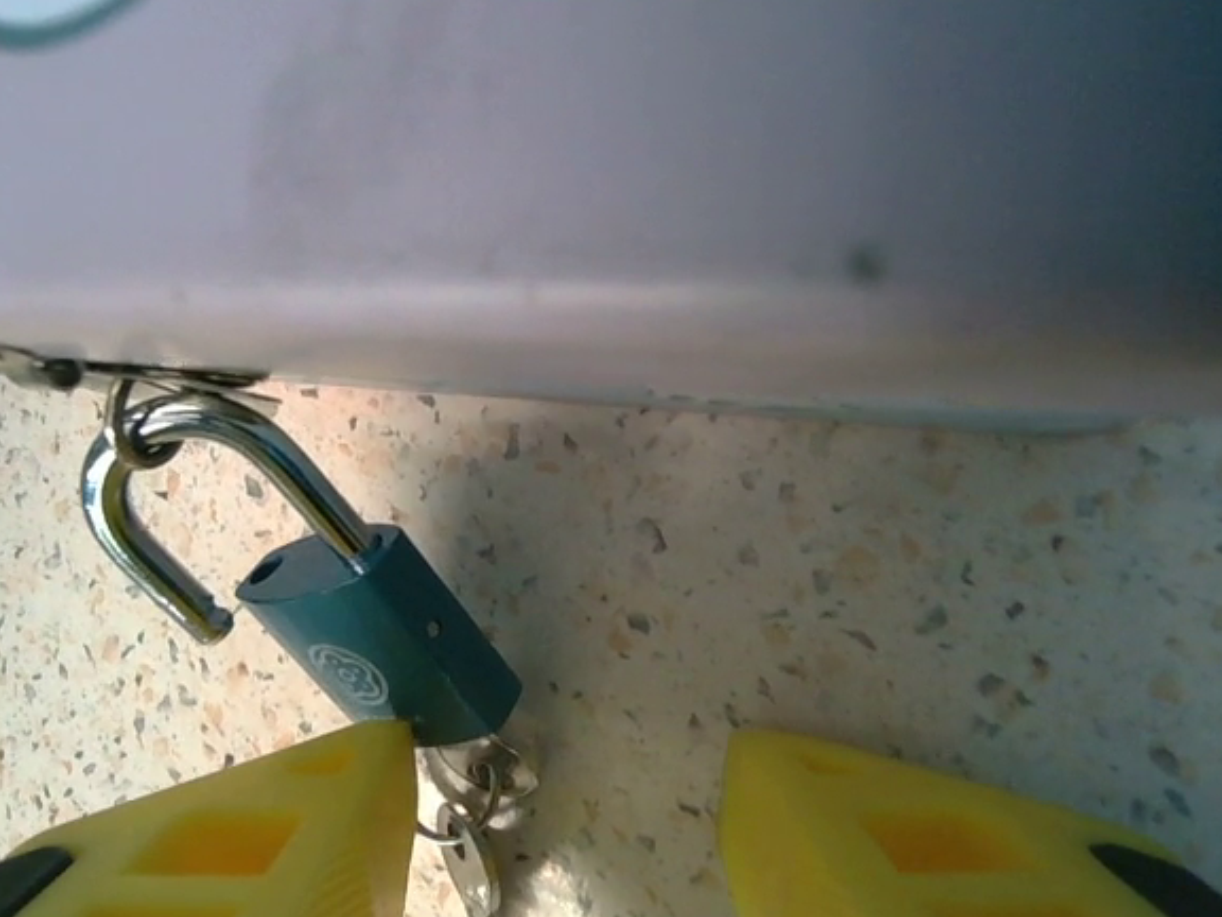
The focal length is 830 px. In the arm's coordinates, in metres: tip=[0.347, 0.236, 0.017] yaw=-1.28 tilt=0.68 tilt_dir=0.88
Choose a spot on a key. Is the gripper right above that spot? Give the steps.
Key: pixel (478, 869)
Spot straight below the gripper: (600, 743)
Offset right in the image: about -0.018 m
Offset up in the image: about -0.018 m
Image right, in the arm's axes = (cos(yaw), sin(yaw)) = (cos(-1.28), sin(-1.28)) = (0.287, -0.958)
Image up, in the arm's axes = (-sin(yaw), cos(yaw)) = (0.958, 0.287)
Move = offset right * image right + offset up * image up = -0.018 * (0.287, -0.958) + (-0.018) * (0.958, 0.287) = (-0.022, 0.012) m
New position = tip + move = (0.347, 0.236) + (-0.022, 0.012) = (0.325, 0.248) m
Length of the move = sqrt((-0.022)^2 + 0.012^2) = 0.025 m
Lined up (within 0.02 m)? 0.025 >= 0.02, so no
